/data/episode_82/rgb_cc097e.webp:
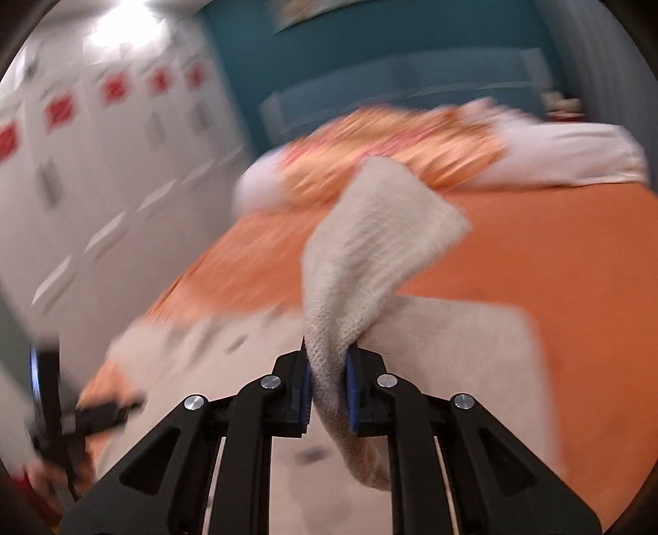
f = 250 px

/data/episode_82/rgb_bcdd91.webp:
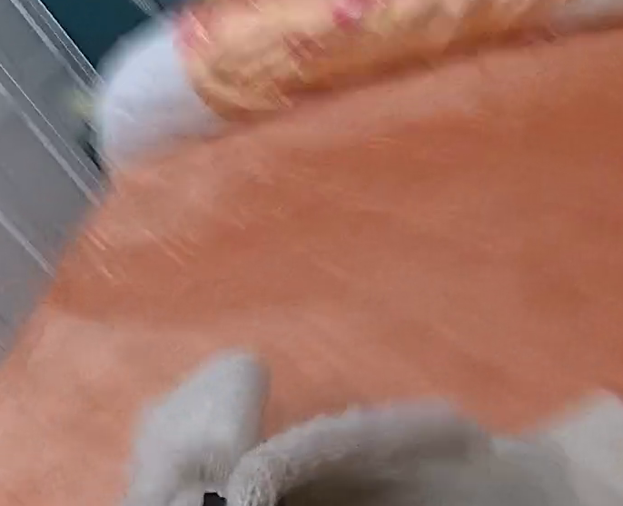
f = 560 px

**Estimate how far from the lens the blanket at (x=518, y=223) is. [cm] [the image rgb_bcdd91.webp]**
That's 48.3 centimeters.

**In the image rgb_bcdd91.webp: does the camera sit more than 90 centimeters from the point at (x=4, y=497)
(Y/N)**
N

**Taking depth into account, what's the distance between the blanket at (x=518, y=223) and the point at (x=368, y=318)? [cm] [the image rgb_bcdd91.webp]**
My estimate is 16.2 centimeters.

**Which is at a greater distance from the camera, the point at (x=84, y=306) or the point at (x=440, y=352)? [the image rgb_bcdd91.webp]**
The point at (x=84, y=306) is deeper.

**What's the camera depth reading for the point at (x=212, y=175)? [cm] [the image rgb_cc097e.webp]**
Estimated at 163.0 centimeters.

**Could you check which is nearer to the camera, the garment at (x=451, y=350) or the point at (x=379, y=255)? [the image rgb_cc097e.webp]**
The point at (x=379, y=255), I think.

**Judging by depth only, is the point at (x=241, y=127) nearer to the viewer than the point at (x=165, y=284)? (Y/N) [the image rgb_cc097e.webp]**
N

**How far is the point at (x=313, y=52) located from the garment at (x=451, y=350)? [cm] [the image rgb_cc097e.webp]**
Approximately 193.4 centimeters.

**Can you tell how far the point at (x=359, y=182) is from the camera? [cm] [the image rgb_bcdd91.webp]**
That's 66.9 centimeters.

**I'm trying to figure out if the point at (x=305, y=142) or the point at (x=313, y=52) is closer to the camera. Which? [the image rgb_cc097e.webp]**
I'd say the point at (x=305, y=142).

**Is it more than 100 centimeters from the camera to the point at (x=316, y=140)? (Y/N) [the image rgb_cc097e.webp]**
N

